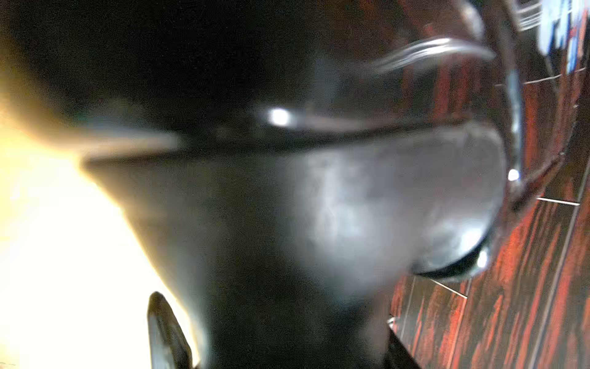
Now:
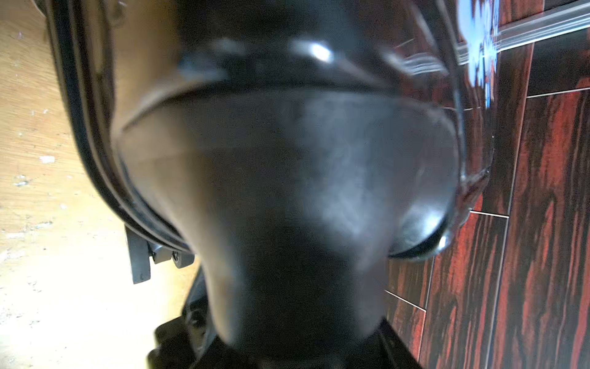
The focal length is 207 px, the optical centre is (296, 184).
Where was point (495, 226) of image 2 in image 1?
[559, 213]
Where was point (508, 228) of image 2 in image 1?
[576, 216]
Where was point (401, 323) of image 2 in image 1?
[438, 307]
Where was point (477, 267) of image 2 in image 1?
[532, 257]
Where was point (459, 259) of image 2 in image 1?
[511, 248]
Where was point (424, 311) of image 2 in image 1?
[465, 297]
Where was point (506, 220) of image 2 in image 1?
[575, 207]
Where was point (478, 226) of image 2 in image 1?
[538, 213]
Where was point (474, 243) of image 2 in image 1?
[531, 231]
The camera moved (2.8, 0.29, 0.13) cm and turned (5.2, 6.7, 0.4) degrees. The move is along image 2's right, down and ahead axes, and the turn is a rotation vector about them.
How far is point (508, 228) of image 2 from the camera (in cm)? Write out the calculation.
Match in image 1: (576, 216)
Lens distortion: small
Without the rotation = (576, 216) rotated by (-5.2, -6.7, -0.4) degrees = (521, 228)
Disparity in x = 521 - 508 = 13 px
Pixels from centre = 521 - 296 = 225 px
Depth = (focal length · move right - pixels from centre · move ahead) / disparity = (207 · 2.8 - 225 · 0.13) / 13 = (579.6 - 29.25) / 13 = 550.35 / 13 = 42.3 cm
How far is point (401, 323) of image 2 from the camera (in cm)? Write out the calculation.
Match in image 1: (438, 307)
Lens distortion: small, but non-square pixels can throw off triangulation
Depth by eye ≈ 52.6 cm
